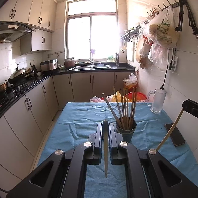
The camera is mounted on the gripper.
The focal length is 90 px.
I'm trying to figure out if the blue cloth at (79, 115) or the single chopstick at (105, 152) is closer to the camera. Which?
single chopstick
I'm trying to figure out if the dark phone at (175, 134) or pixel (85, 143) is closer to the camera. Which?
pixel (85, 143)
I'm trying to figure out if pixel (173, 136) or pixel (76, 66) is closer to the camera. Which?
pixel (173, 136)
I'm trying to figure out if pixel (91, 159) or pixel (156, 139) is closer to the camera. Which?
pixel (91, 159)
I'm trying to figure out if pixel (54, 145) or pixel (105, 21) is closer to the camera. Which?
pixel (54, 145)
